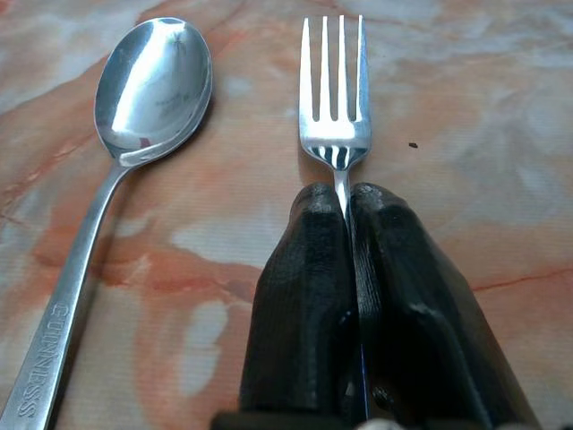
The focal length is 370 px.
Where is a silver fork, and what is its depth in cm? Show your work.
Pixel: (338, 142)
Edge pixels: (299, 121), (370, 121)
Apparent size = 370 - 299 = 71 px
Actual size ≈ 2.5 cm
Depth = focal length * actual size / apparent size = 370 * 2.5 / 71 = 13.0 cm
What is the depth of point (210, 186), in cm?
11.4
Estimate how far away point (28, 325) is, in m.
0.09
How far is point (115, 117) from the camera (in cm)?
11.4
